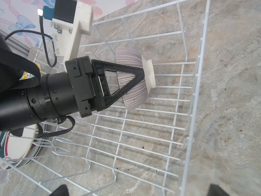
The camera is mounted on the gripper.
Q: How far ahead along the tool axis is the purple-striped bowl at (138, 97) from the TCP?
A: The purple-striped bowl at (138, 97) is 17.4 centimeters ahead.
